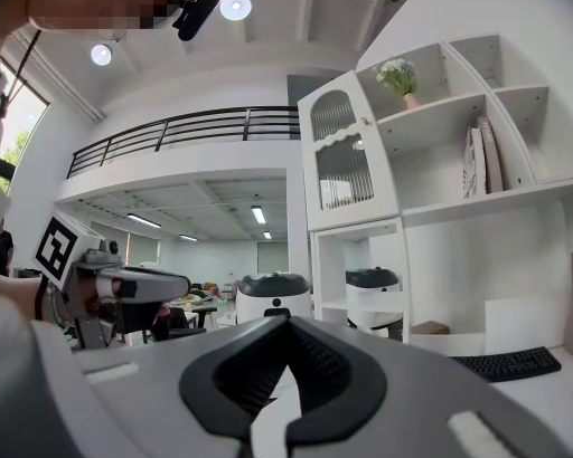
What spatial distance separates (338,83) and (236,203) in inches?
119.24

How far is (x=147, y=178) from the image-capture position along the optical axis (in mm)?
2008

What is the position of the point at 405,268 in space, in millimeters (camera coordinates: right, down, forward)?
(307, 100, 374)

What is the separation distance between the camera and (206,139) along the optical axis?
2335 mm

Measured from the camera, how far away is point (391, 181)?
0.417m

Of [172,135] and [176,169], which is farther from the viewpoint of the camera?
[172,135]

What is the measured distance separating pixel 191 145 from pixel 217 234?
350.6 centimetres

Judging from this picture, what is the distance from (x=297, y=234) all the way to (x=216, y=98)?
9.428ft

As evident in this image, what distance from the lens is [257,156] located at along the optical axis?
2079 mm

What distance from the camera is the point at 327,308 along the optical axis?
0.539 m

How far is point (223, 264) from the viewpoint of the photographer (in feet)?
17.253

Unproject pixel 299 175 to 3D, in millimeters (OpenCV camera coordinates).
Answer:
(159, -662, 2046)

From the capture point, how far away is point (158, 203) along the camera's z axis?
3.301 m

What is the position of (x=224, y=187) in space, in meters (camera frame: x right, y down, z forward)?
(-1.113, -0.758, 2.896)

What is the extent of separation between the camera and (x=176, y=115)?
7.986 ft

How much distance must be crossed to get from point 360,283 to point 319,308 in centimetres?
72.8

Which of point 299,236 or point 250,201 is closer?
point 299,236

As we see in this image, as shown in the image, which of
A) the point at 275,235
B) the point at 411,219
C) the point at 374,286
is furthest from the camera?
the point at 275,235

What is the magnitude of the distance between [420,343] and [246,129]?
9.631 feet

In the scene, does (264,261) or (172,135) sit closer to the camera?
(172,135)

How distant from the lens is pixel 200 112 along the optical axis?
2.385 m

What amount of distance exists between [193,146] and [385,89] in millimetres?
2397

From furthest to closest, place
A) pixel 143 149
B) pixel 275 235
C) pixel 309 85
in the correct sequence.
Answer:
pixel 275 235 → pixel 309 85 → pixel 143 149
